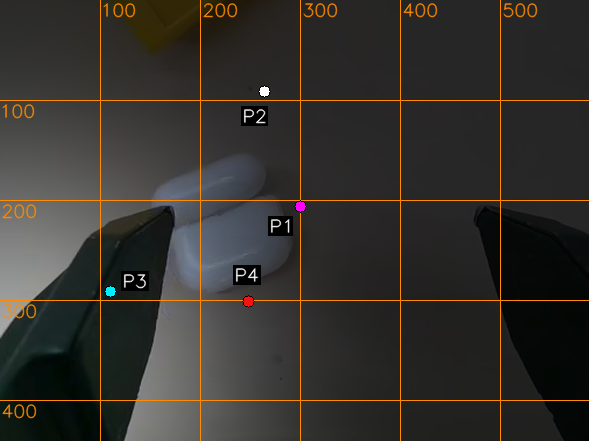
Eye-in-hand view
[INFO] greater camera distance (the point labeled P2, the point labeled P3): point labeled P2
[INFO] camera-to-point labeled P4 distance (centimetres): 19.4
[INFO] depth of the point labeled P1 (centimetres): 20.4
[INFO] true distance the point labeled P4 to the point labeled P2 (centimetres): 10.2
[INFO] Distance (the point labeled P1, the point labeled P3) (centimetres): 14.2
